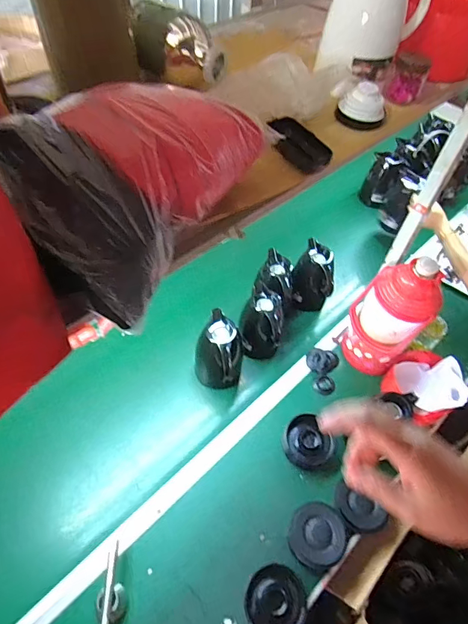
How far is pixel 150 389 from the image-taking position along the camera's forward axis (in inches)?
43.52

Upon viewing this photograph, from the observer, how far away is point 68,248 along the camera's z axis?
0.32 m

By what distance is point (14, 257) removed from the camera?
282 millimetres

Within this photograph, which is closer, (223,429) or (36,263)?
(36,263)

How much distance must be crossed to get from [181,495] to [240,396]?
11.47 inches

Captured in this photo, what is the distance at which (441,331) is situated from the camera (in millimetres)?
1127

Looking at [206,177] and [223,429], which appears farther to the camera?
[223,429]

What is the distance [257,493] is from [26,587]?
51.8 centimetres

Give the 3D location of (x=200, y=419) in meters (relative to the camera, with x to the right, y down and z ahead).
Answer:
(-0.088, 0.280, 1.100)

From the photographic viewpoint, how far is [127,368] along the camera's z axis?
1115 mm

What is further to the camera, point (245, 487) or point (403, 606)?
point (403, 606)

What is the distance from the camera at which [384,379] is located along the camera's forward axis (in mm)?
1140

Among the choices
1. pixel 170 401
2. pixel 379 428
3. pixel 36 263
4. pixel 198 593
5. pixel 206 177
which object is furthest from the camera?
pixel 170 401

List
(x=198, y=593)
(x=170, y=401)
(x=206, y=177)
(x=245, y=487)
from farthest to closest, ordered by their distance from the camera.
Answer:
1. (x=170, y=401)
2. (x=245, y=487)
3. (x=198, y=593)
4. (x=206, y=177)

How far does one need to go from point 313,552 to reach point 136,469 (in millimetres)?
442

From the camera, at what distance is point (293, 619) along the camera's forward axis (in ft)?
2.78

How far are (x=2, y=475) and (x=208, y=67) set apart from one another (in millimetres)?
933

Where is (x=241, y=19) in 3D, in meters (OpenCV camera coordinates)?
(0.017, -0.647, 0.858)

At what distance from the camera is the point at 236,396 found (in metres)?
1.15

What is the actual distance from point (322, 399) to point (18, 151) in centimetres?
98.6

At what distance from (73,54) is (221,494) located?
91.8cm

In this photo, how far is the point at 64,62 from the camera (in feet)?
1.75

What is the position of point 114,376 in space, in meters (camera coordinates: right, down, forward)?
(-0.317, 0.168, 1.098)
